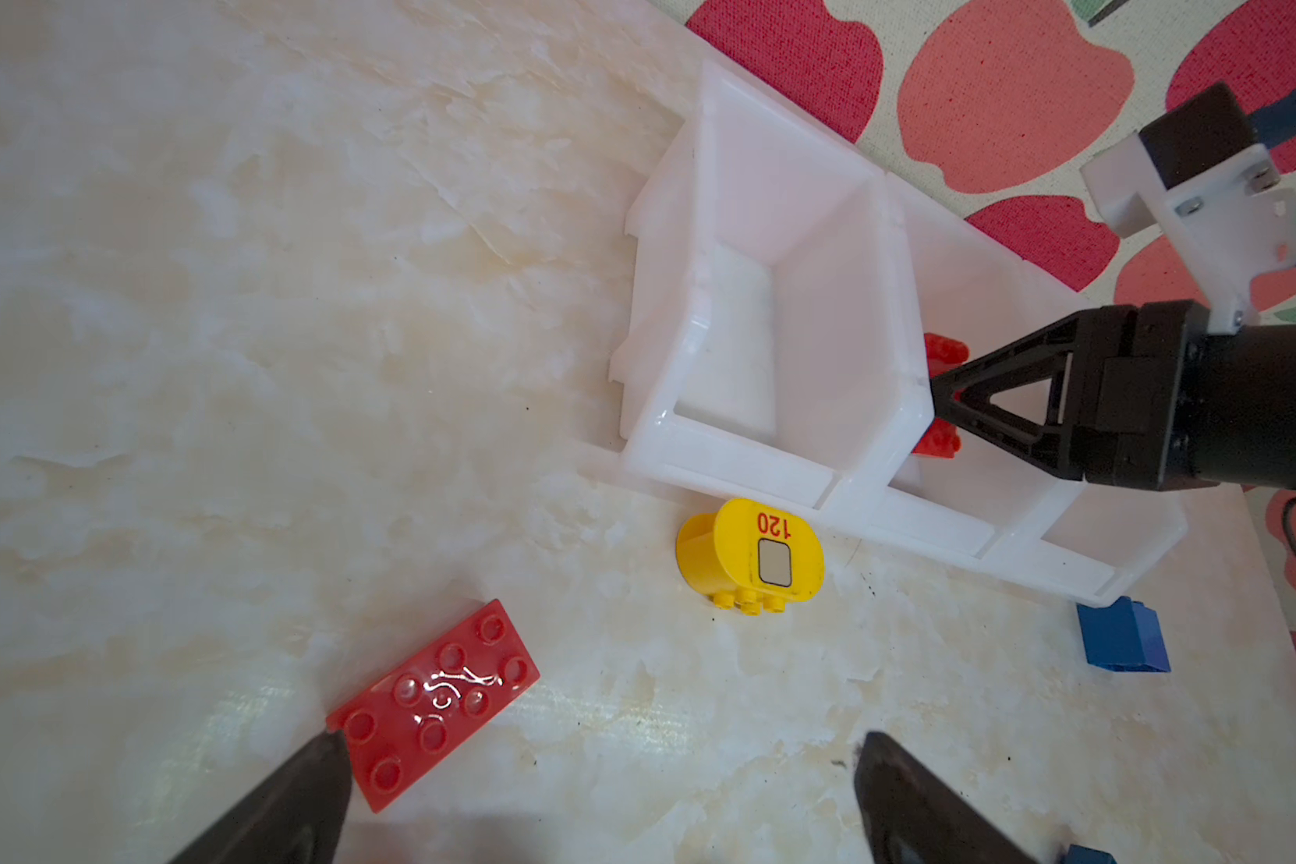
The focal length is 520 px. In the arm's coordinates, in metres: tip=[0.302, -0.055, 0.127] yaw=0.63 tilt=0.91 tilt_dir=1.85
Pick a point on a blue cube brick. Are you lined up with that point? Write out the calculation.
Blue cube brick: pixel (1124, 635)
Spot straight below the gripper: (481, 721)
Offset right in the image ≈ 0.437 m
Offset up in the image ≈ 0.032 m
Image right, in the arm's axes = (cos(yaw), sin(yaw)) = (cos(0.63), sin(0.63)) = (0.808, 0.589)
Image up, in the arm's axes = (-sin(yaw), cos(yaw)) = (-0.589, 0.808)
Move = offset right × image right + offset up × image up = 0.437 × (0.808, 0.589) + 0.032 × (-0.589, 0.808) = (0.334, 0.283) m
New position = tip + move = (0.302, -0.055) + (0.334, 0.283) = (0.636, 0.228) m
Length of the move = √(0.334² + 0.283²) = 0.438 m
Lined up (within 0.02 m)? 0.438 ≥ 0.02, so no
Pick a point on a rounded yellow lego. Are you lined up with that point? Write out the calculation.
Rounded yellow lego: pixel (749, 554)
Spot straight below the gripper: (481, 721)
Offset right in the image ≈ 0.113 m
Offset up in the image ≈ 0.059 m
Image right, in the arm's axes = (cos(yaw), sin(yaw)) = (cos(0.63), sin(0.63)) = (0.808, 0.589)
Image up, in the arm's axes = (-sin(yaw), cos(yaw)) = (-0.589, 0.808)
Move = offset right × image right + offset up × image up = 0.113 × (0.808, 0.589) + 0.059 × (-0.589, 0.808) = (0.057, 0.114) m
New position = tip + move = (0.302, -0.055) + (0.057, 0.114) = (0.359, 0.059) m
Length of the move = √(0.057² + 0.114²) = 0.127 m
Lined up (within 0.02 m)? 0.127 ≥ 0.02, so no
